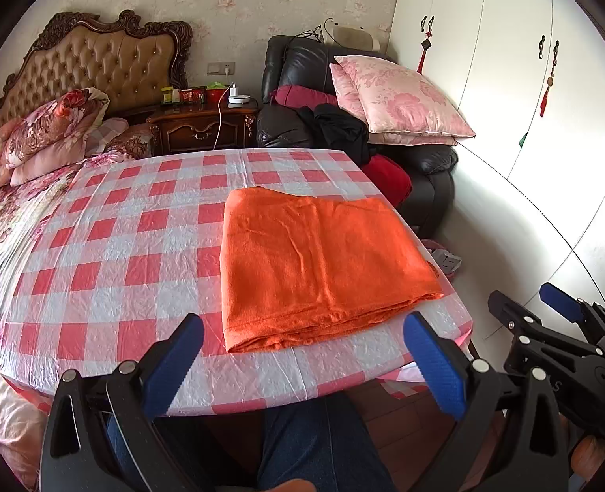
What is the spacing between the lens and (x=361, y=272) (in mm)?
301

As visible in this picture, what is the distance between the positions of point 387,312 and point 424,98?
93.5 centimetres

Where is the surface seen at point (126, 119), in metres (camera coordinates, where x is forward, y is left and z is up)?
(1.120, 1.156, 0.832)

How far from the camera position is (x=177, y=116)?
96.4cm

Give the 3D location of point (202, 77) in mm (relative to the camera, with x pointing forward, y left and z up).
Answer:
(1197, 650, 1089)

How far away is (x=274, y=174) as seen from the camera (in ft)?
1.65

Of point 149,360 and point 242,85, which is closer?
point 149,360

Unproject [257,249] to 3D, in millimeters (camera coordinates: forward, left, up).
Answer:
(303, 57, -5)

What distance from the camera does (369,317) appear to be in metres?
0.26

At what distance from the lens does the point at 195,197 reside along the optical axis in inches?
16.05

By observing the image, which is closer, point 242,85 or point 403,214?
point 403,214

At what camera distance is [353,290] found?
0.28 meters

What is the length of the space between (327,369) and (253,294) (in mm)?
113

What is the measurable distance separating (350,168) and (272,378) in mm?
512

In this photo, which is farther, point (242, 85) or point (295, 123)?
point (242, 85)

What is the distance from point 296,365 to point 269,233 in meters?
0.17

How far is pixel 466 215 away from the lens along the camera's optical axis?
0.95m

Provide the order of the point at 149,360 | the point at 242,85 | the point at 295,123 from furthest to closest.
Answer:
the point at 242,85, the point at 295,123, the point at 149,360

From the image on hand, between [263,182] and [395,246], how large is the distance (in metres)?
0.28

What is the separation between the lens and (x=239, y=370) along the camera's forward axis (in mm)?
214

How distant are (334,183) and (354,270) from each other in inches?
10.34

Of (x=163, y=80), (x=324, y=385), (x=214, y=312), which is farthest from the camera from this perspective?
(x=163, y=80)

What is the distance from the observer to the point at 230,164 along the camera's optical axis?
1.684 feet
